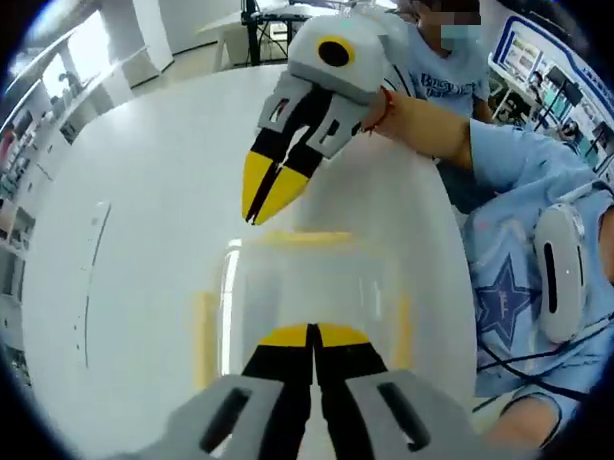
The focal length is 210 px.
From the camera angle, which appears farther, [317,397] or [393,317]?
[393,317]

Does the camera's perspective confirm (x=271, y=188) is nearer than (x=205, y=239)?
Yes

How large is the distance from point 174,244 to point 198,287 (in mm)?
67

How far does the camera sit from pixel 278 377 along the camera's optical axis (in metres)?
0.062

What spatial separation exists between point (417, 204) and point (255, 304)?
237 millimetres

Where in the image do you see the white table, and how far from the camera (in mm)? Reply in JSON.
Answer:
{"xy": [134, 246], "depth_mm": 222}

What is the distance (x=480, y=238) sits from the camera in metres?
0.229

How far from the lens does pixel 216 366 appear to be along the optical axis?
0.168m

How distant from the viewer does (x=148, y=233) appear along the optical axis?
0.231 m

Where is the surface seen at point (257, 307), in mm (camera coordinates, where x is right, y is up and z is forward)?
(-50, -78, 199)

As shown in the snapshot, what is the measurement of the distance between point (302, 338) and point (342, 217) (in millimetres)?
174

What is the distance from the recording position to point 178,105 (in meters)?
0.371

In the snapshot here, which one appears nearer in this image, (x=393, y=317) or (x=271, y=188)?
(x=271, y=188)

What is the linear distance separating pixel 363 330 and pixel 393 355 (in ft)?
0.148

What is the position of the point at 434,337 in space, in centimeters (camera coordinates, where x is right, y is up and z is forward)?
(14.2, -12.2, 18.3)

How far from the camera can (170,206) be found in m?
0.249

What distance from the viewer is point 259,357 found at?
7.3 centimetres

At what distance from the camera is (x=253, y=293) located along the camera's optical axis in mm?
205

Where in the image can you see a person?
(504, 186)

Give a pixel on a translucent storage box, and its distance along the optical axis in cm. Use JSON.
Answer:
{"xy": [309, 291], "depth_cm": 20.8}
